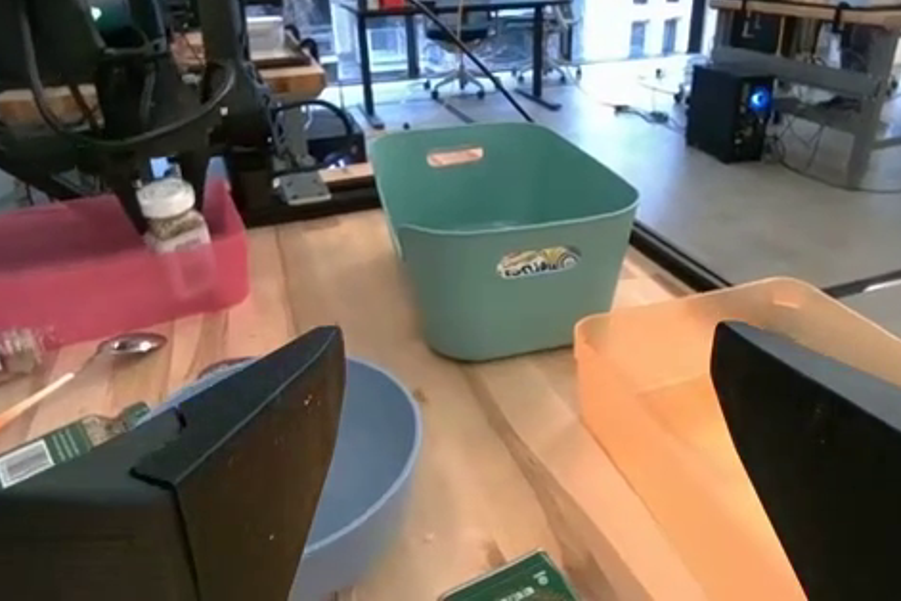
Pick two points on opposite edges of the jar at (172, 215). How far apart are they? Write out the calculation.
Physical span ~ 5.9 cm
Endpoints: (165, 178), (179, 250)
Span in the image = sqrt((179 - 165)**2 + (250 - 178)**2) = 73 px
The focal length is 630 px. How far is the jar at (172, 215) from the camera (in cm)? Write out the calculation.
Depth = focal length * physical span / span in the image = 630 * 5.9 / 73 = 50.9 cm
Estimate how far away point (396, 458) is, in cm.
33.5
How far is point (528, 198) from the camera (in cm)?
67.7
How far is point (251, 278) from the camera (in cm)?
61.7
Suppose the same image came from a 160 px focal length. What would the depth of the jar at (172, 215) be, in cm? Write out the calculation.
Depth = focal length * physical span / span in the image = 160 * 5.9 / 73 = 12.9 cm
